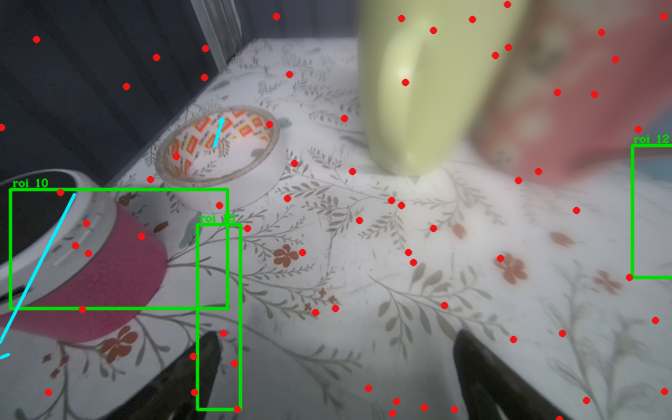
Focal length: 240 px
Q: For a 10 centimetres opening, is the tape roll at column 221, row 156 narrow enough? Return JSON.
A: {"value": true}
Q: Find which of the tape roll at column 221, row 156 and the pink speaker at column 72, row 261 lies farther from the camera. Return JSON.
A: {"value": "tape roll"}
